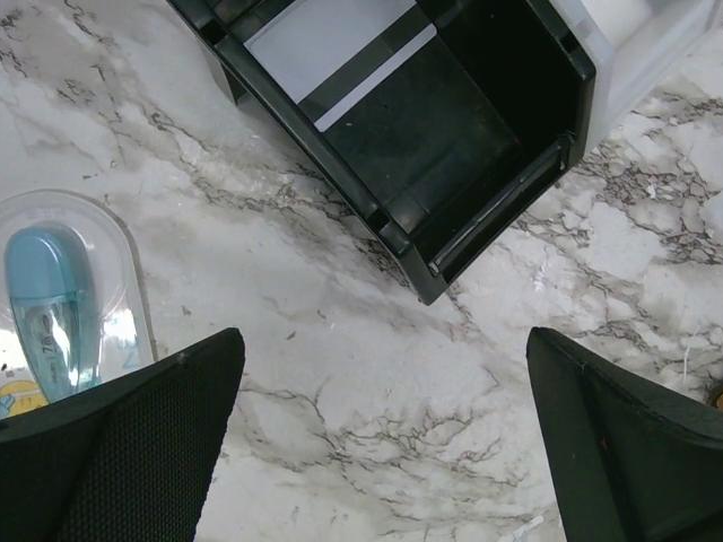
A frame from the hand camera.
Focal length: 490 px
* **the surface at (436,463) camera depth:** 292 millimetres
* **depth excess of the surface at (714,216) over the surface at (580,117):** 83 millimetres
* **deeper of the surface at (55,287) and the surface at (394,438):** the surface at (394,438)
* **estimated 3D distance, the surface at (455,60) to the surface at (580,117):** 82 millimetres
